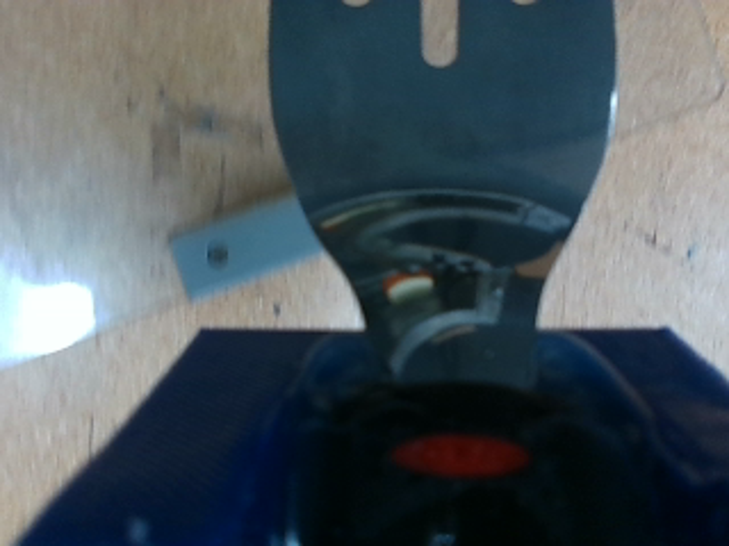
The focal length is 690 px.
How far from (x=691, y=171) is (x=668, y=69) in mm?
48

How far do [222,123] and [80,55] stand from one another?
2.33 inches

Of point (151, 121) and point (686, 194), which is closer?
point (151, 121)

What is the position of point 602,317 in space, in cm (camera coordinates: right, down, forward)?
(10.5, 2.1, 32.5)

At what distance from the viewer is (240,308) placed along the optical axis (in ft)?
0.969

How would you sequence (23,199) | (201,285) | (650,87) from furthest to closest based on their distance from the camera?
1. (650,87)
2. (23,199)
3. (201,285)

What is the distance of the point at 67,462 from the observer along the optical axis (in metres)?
0.287

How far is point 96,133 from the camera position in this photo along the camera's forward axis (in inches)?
11.02

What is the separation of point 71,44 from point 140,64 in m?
0.026

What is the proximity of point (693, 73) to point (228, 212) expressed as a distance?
0.221 metres

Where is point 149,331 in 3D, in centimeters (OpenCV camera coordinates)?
(-9.4, 2.5, 28.9)

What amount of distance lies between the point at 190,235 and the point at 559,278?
6.75 inches

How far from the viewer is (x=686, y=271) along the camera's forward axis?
1.085ft

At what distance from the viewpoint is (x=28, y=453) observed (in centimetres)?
28.4

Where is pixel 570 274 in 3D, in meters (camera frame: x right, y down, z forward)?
(0.089, 0.001, 0.321)

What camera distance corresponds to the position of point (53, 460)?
11.26 inches

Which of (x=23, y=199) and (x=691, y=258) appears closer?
(x=23, y=199)

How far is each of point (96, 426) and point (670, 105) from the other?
289 mm

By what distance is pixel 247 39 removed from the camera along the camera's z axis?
0.287m

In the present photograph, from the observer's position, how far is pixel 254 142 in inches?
11.46

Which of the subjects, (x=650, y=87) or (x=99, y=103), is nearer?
(x=99, y=103)

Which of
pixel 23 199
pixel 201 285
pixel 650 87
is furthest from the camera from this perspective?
pixel 650 87

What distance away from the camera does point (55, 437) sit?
28.6cm
